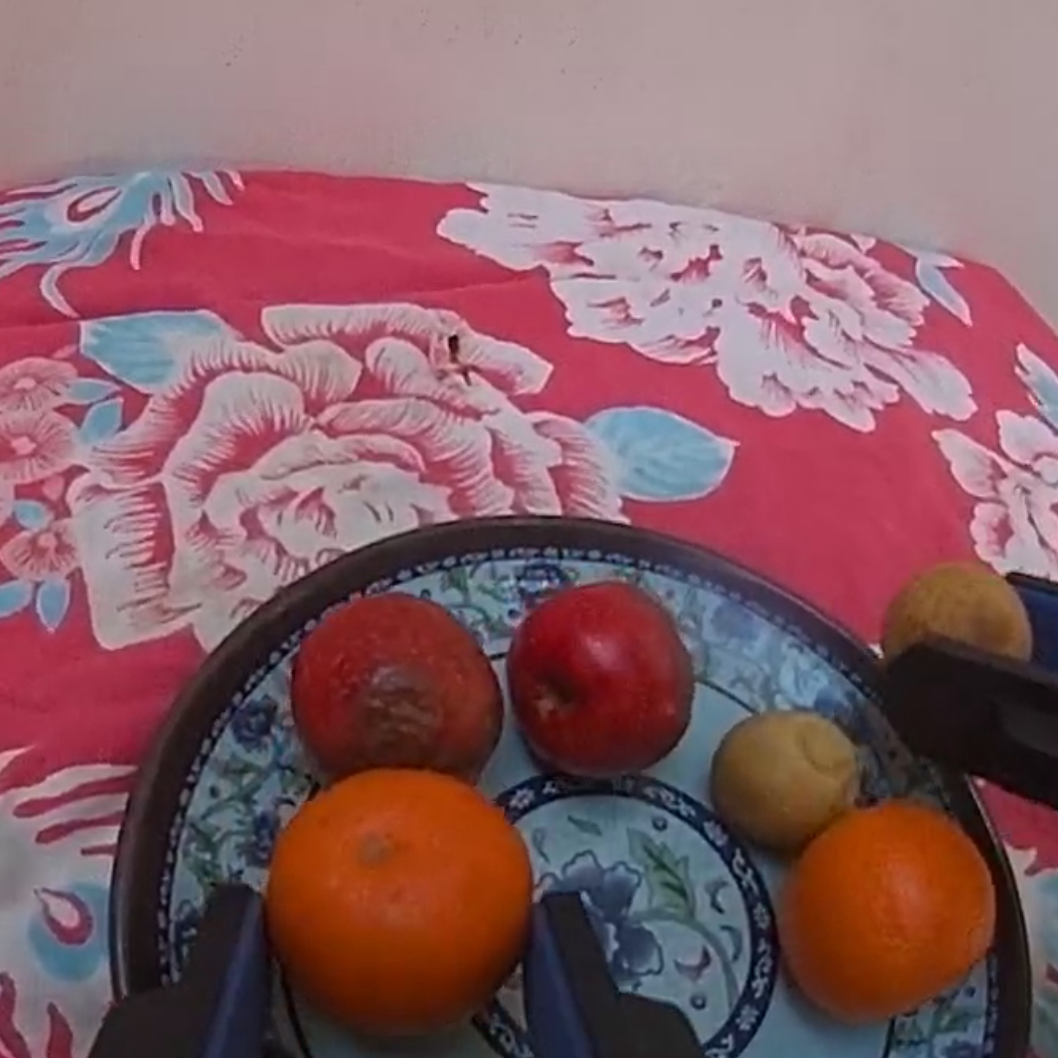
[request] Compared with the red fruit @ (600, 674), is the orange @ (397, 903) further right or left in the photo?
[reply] Left.
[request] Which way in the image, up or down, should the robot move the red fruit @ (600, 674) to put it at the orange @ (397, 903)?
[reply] Down.
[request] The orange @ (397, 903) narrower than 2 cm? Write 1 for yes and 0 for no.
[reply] 0
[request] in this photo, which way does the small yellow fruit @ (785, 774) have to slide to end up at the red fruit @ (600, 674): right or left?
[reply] Left.
